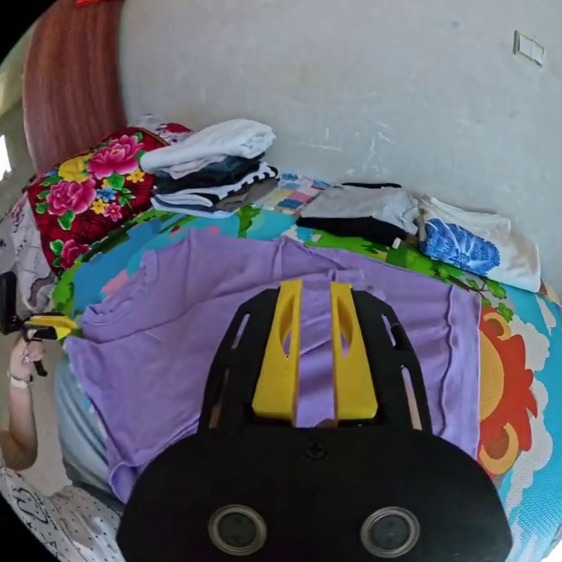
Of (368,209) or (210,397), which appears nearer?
(210,397)

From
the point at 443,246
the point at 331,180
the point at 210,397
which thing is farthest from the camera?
the point at 331,180

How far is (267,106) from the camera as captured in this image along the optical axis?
67.5 centimetres

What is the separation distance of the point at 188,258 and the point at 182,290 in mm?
113

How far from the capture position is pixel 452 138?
43.4cm

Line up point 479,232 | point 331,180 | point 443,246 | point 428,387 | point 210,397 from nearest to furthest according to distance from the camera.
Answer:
point 210,397, point 428,387, point 443,246, point 479,232, point 331,180

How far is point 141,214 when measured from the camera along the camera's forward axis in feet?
2.346

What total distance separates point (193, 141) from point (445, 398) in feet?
2.914

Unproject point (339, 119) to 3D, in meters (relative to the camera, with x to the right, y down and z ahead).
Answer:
(0.179, -0.557, 0.593)

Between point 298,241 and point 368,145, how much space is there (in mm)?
453

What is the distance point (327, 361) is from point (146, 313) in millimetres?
329

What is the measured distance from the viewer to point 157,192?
0.643m

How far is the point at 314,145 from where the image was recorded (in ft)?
2.316

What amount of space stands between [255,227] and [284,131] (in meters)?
0.459

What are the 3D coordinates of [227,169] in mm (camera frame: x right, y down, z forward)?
(-161, -317, 565)

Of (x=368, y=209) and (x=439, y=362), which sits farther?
(x=368, y=209)

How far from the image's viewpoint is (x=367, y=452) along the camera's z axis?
4.0 cm

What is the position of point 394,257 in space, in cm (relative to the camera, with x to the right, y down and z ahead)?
(25.9, -5.6, 44.4)

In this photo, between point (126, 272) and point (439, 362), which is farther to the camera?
point (126, 272)

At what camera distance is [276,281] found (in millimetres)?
395

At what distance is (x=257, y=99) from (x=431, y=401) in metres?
1.028

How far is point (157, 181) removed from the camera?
25.47 inches

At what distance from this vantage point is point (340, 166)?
71.2cm
